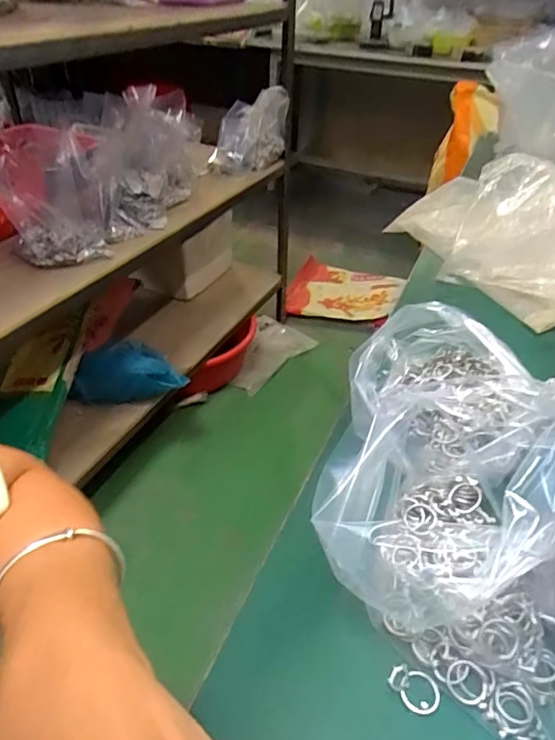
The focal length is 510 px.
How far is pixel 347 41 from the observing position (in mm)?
2062

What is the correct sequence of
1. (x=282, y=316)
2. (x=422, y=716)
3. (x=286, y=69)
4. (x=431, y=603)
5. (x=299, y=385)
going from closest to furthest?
(x=422, y=716) < (x=431, y=603) < (x=299, y=385) < (x=282, y=316) < (x=286, y=69)

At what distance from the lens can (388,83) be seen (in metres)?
2.32

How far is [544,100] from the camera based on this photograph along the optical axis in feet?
3.08

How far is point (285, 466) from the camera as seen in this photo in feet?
4.67

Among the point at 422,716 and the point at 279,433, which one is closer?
the point at 422,716

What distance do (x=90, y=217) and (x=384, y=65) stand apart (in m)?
1.65

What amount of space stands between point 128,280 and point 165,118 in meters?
0.48

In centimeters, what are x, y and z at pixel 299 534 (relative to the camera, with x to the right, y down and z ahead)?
(1.6, 11.9, 37.3)

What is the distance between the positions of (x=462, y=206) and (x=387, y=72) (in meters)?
1.67

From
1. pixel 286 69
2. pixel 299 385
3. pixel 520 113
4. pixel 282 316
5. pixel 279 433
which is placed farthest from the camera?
pixel 286 69

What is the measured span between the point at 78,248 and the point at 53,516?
2.618ft

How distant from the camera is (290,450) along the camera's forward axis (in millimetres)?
1457

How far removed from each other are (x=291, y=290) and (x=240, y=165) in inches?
25.39

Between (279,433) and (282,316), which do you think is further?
(282,316)

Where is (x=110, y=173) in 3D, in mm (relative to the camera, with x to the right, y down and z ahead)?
(-346, -407, 1065)

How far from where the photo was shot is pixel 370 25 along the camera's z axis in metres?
2.25

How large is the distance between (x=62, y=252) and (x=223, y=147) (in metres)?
0.73

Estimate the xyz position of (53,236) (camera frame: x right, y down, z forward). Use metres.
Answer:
(-0.424, -0.252, 0.972)

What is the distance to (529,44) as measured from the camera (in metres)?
0.97

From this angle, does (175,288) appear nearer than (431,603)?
No

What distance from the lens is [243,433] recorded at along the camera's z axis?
1.49 m

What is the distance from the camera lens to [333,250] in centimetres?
231.7
